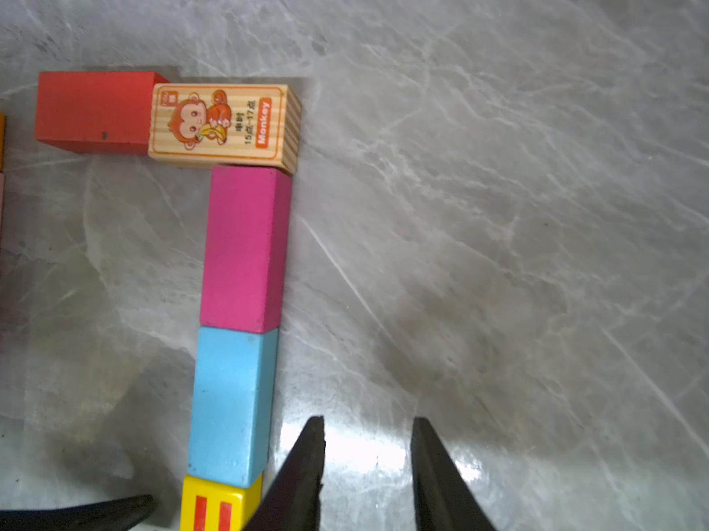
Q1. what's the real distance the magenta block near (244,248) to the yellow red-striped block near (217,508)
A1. Around 99 mm.

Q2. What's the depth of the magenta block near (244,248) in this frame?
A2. Around 120 mm.

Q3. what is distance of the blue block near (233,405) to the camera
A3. Around 122 mm.

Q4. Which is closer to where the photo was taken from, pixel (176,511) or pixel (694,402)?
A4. Pixel (694,402).

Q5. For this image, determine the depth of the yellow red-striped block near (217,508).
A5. Around 124 mm.

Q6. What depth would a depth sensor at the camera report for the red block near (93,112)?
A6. Around 136 mm.

